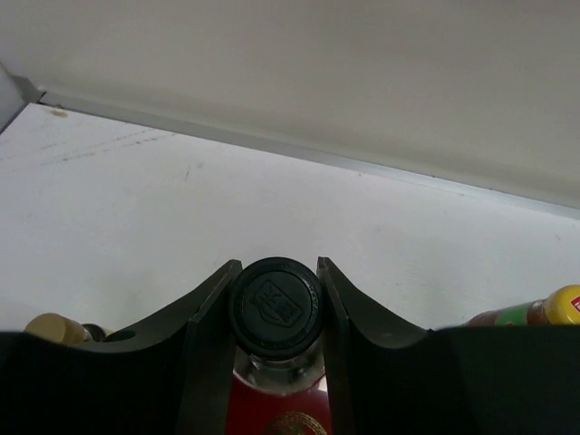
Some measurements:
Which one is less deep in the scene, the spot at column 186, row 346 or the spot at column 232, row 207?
spot at column 186, row 346

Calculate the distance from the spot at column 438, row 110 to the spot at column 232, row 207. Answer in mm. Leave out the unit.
266

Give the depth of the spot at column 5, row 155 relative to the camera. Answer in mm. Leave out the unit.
491

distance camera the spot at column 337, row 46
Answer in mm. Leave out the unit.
361

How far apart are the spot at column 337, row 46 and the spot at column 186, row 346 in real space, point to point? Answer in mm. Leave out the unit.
359

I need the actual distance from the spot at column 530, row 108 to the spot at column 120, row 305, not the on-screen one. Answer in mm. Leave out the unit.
479

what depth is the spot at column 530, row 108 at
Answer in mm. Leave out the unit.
360

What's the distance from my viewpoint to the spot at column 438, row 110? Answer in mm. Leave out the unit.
395

